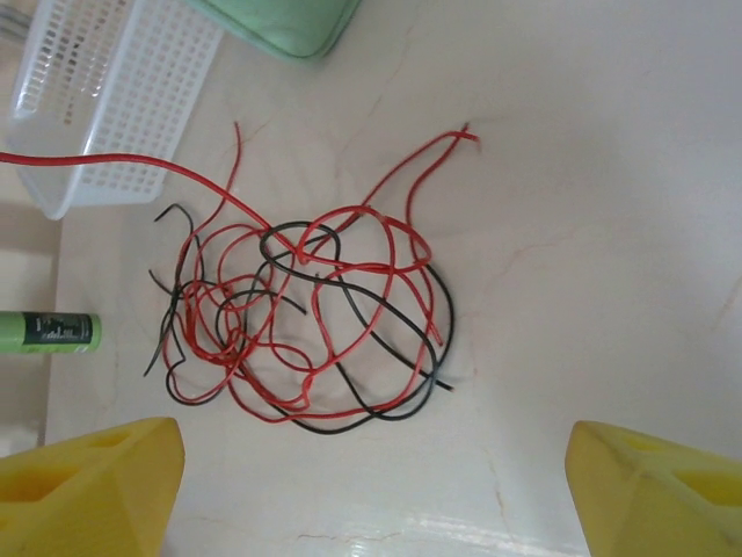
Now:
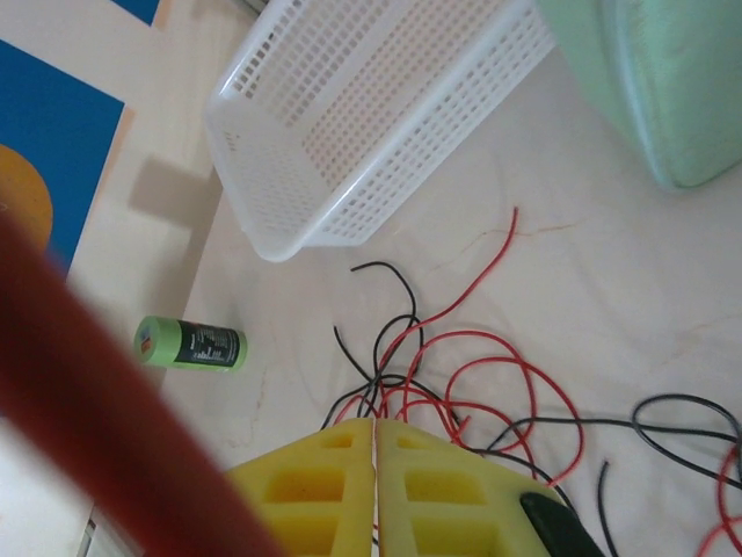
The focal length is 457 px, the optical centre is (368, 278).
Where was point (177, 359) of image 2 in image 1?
[25, 342]
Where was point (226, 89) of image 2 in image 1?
[19, 112]
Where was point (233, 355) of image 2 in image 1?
[87, 332]
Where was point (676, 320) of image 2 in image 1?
[331, 153]
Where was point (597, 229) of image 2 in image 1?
[282, 114]
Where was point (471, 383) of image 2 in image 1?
[235, 263]
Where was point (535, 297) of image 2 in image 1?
[259, 181]
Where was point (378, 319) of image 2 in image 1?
[177, 249]
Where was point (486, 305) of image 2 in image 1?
[234, 202]
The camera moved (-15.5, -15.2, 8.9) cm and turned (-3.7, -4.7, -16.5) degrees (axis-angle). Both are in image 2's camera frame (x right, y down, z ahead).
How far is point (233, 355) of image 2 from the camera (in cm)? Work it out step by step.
Match in image 1: (87, 332)
Lens distortion: small
Without the rotation = (87, 332) rotated by (3.7, 4.7, 16.5) degrees = (136, 228)
Parallax in y = 228 − 355 = -127 px
Pixels from centre = 228 − 278 = -50 px
Depth = (focal length × move down − pixels from centre × move ahead) / parallax = (457 × (-15.2) − (-50) × 8.9) / (-127) = (-6946.4 − (-445)) / (-127) = -6501.4 / (-127) = 51.2 cm
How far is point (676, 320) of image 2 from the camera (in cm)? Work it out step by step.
Match in image 1: (331, 153)
Lens distortion: small
Without the rotation = (331, 153) rotated by (3.7, 4.7, 16.5) degrees = (410, 121)
Parallax in x = 410 − 676 = -266 px
Pixels from centre = 410 − 368 = 42 px
Depth = (focal length × move right − pixels from centre × move ahead) / parallax = (457 × (-15.5) − 42 × 8.9) / (-266) = (-7083.5 − 373.8) / (-266) = -7457.3 / (-266) = 28.0 cm
